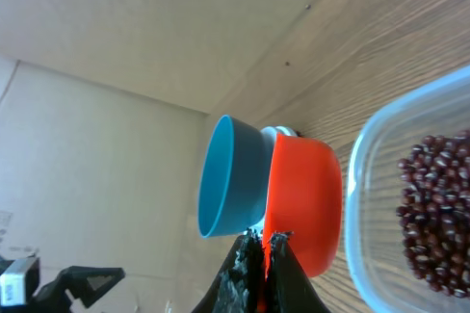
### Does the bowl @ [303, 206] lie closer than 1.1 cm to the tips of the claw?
No

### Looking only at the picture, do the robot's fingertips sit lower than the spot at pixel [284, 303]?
No

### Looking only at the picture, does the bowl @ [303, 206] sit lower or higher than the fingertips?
Higher

